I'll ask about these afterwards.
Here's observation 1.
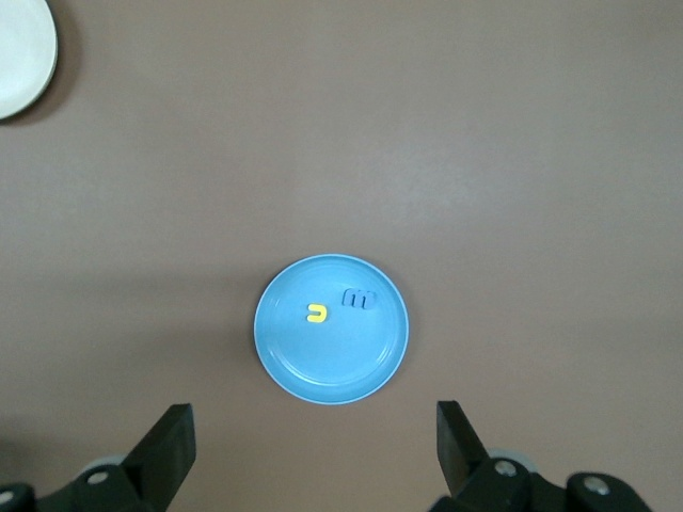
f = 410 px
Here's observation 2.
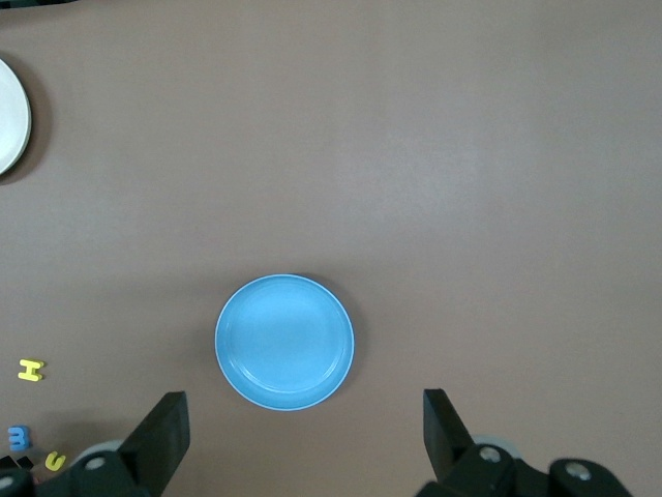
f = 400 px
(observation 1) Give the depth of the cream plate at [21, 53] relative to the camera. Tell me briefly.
Roughly 0.516 m from the viewpoint.
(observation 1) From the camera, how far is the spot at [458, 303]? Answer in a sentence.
It's 0.553 m away.
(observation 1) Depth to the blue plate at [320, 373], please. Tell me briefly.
0.552 m or so.
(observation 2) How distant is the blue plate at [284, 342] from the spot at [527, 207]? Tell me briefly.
Just about 0.394 m.
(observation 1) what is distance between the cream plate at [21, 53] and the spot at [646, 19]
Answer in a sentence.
That's roughly 0.794 m.
